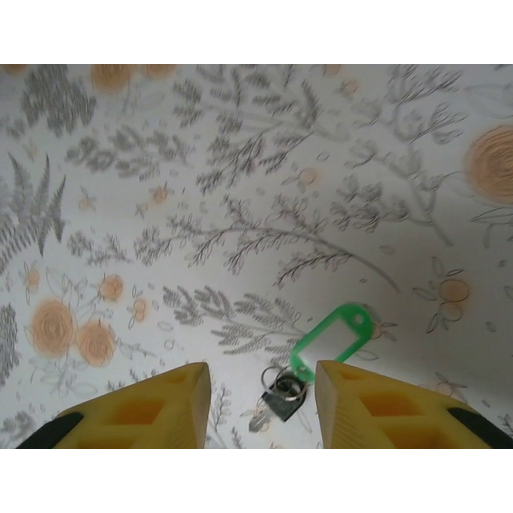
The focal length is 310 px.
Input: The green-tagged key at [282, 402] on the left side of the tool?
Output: no
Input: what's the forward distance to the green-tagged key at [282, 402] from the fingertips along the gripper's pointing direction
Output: about 47 mm
